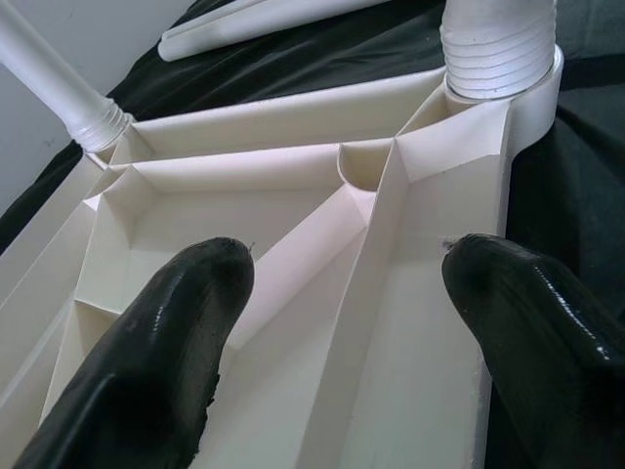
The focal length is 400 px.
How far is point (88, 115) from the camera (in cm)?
30.3
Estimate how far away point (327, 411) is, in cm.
13.1
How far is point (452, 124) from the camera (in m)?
0.174
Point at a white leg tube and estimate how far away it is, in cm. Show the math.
Location: (94, 121)
Endpoints: (36, 94), (66, 62)
Apparent span = √((66 − 36)² + (94 − 62)²) = 44 px
Real span ≈ 3.2 cm
Distance = focal length × real span ÷ apparent span = 400 × 3.2 ÷ 44 = 29.1 cm
